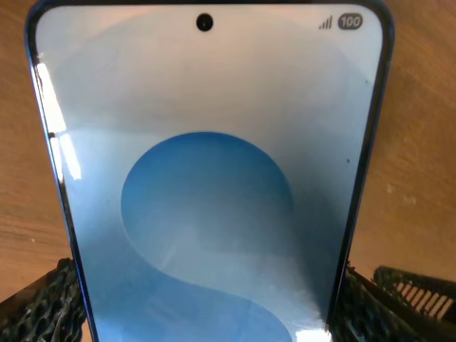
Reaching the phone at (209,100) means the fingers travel 0.0 cm left, 5.6 cm up and 0.3 cm back.
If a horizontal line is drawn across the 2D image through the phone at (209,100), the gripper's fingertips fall below it.
